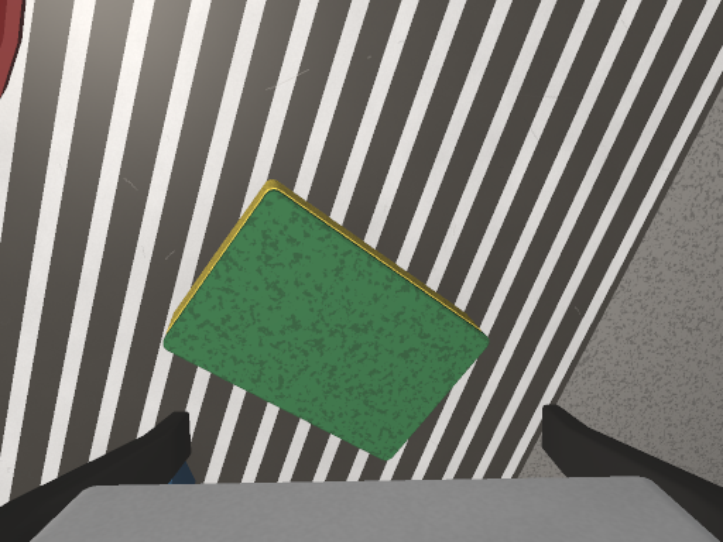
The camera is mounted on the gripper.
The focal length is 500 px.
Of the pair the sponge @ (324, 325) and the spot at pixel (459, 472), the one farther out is the spot at pixel (459, 472).
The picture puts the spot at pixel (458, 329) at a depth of 0.205 m.
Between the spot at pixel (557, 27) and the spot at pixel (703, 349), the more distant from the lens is the spot at pixel (703, 349).
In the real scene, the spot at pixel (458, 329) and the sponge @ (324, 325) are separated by 0.056 m, point to point.
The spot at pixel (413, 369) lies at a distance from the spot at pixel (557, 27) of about 0.149 m.
